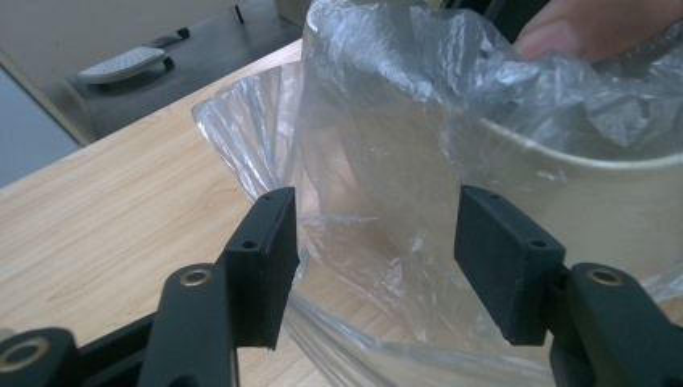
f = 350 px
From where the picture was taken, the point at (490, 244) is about 8.5 centimeters away.
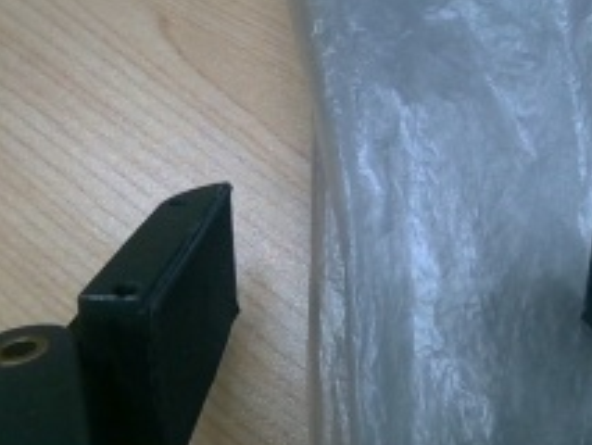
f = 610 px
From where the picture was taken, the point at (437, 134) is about 9.7 centimeters away.
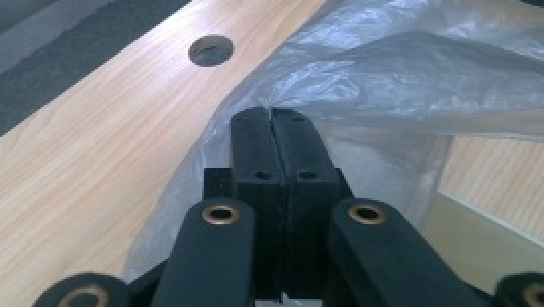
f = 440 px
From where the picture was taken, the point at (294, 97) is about 13.3 centimeters away.
